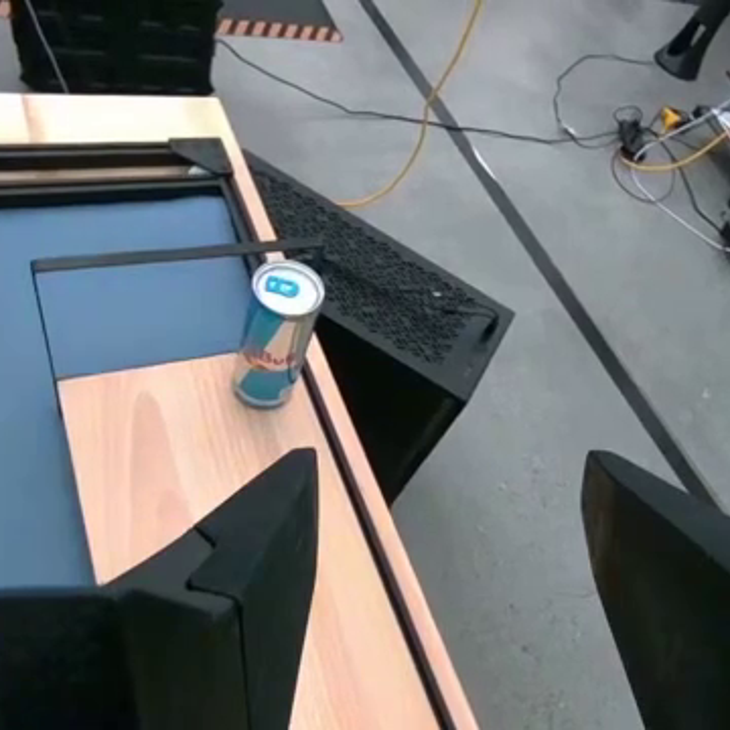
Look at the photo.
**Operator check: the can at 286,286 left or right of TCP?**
Left

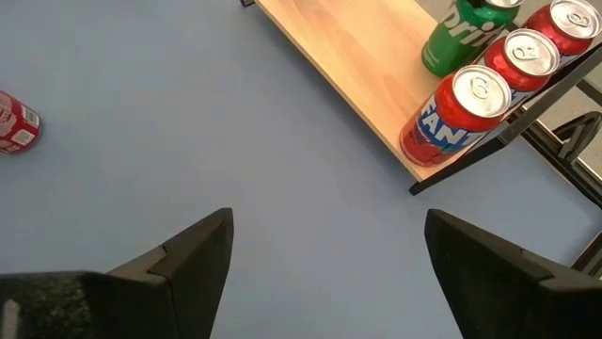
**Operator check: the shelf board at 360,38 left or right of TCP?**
Right

